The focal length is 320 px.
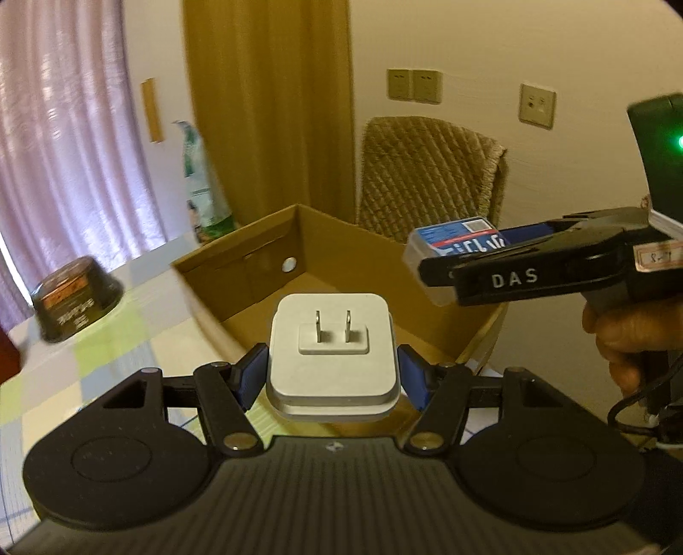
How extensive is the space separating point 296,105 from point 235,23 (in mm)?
290

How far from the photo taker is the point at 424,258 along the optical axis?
0.201 meters

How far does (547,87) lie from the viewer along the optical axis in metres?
0.482

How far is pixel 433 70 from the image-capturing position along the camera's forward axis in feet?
2.167

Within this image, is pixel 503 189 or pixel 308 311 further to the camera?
pixel 503 189

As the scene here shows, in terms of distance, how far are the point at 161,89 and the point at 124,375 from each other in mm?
784

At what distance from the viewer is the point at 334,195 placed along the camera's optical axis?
1018 mm

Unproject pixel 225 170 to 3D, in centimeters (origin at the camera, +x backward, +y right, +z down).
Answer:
(-71.4, -26.5, -24.6)

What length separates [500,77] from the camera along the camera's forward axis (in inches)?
21.59

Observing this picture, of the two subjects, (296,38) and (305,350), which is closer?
(305,350)

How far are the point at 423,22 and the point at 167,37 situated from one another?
64.0 centimetres

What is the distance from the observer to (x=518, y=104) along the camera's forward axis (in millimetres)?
555

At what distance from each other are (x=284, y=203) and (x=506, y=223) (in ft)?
1.995

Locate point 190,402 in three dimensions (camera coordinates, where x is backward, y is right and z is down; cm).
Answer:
(-8.9, -4.6, 4.2)

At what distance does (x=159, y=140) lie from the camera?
2.815 feet

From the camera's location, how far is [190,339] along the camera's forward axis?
0.432 meters

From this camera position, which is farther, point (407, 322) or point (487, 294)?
point (407, 322)

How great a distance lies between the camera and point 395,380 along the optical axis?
0.399 feet

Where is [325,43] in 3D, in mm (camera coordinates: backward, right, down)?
(-728, -27, -645)

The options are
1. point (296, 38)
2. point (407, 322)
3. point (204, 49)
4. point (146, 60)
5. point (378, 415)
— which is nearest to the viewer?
point (378, 415)

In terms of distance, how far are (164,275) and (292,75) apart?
58.6 cm

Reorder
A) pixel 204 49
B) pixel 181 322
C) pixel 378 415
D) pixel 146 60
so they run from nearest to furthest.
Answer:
pixel 378 415
pixel 181 322
pixel 204 49
pixel 146 60

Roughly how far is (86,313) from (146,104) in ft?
2.353
